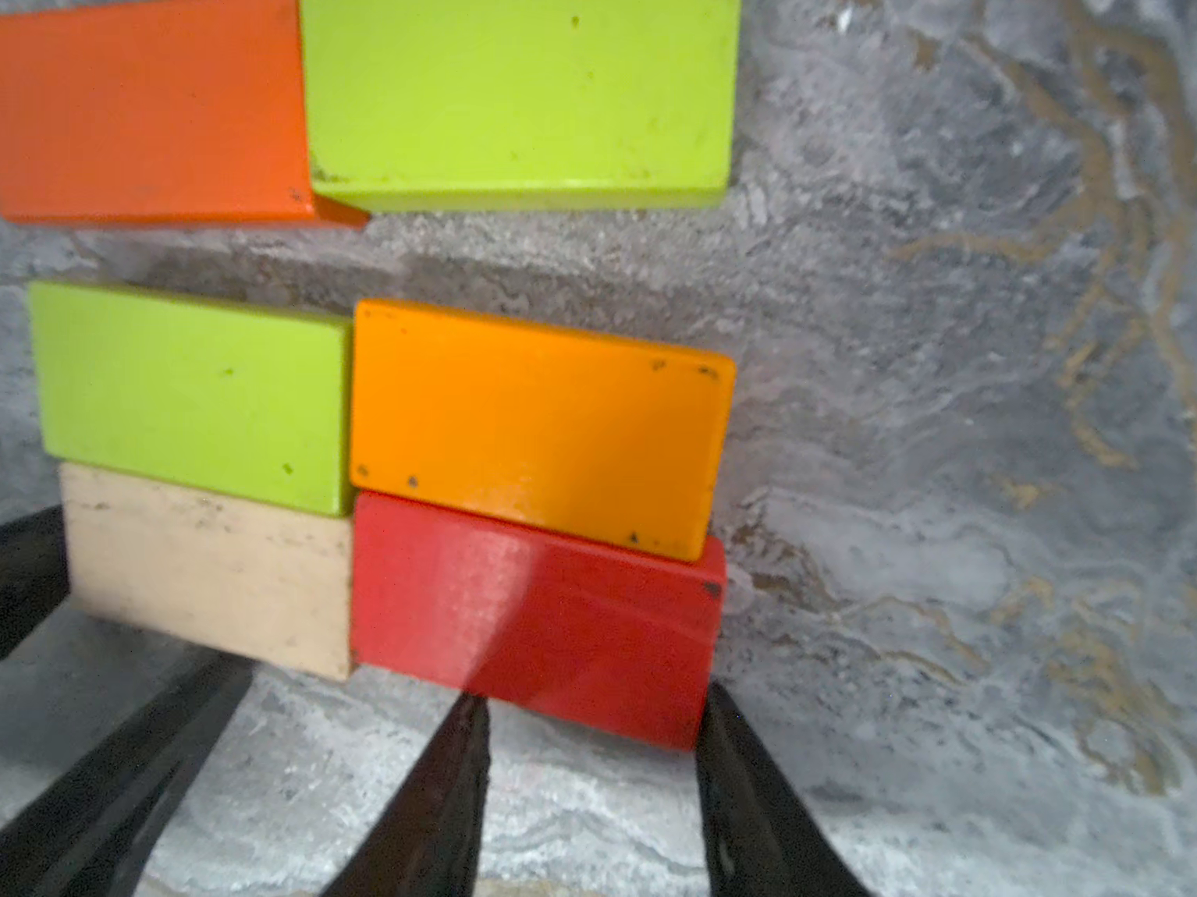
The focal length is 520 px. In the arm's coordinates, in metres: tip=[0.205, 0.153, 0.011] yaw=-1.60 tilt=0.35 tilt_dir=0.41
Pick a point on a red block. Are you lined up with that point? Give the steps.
Red block: at (535, 610)
Spot straight below the gripper: (604, 697)
Error right in the picture ~ -0.009 m
Error up in the picture ~ 0.025 m
Picture right, in the arm's axes = (cos(yaw), sin(yaw)) = (cos(-1.60), sin(-1.60)) = (-0.029, -1.000)
Picture up, in the arm's axes = (-sin(yaw), cos(yaw)) = (1.000, -0.029)
Move = error right * picture right + error up * picture up = -0.009 * (-0.029, -1.000) + 0.025 * (1.000, -0.029) = (0.025, 0.008) m
New position = tip + move = (0.205, 0.153) + (0.025, 0.008) = (0.230, 0.161) m
Length of the move = sqrt(0.025**2 + 0.008**2) = 0.026 m
Lined up (within 0.02 m)? 0.026 >= 0.02, so no
